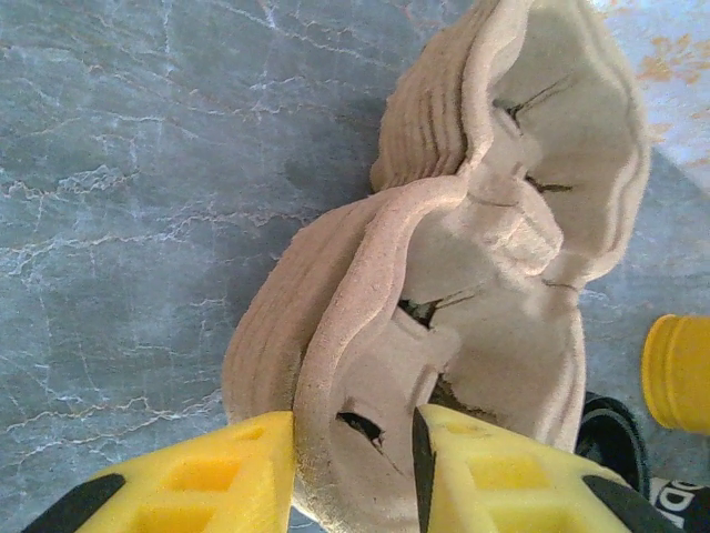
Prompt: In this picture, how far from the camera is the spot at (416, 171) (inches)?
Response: 6.1 inches

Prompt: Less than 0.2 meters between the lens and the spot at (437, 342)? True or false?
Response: True

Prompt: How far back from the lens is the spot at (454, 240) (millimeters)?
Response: 141 millimeters

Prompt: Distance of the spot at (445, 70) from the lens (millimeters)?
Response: 153 millimeters

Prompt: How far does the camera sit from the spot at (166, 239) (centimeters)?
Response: 17.0 centimeters

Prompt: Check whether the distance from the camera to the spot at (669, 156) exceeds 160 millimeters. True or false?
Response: True

